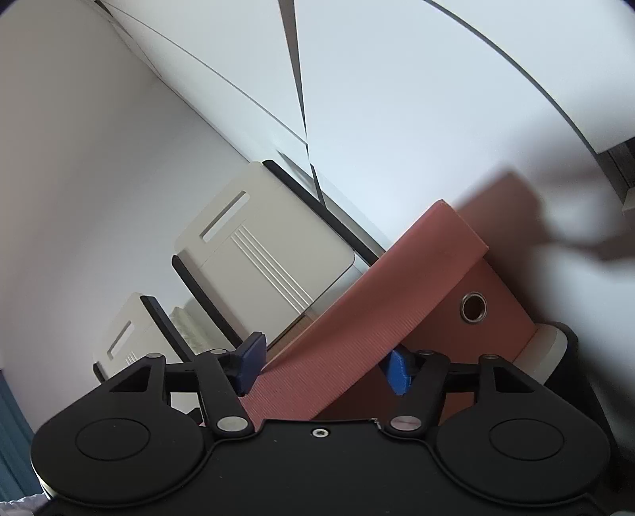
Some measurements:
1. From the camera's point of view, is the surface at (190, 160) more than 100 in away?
Nope.
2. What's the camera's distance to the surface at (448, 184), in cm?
21.6 cm.
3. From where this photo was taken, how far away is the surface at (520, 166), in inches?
5.2 in.
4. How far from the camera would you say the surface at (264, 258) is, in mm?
619 mm.
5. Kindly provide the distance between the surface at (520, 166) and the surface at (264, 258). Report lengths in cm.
54.1 cm.
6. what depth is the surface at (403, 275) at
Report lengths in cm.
11.8 cm.
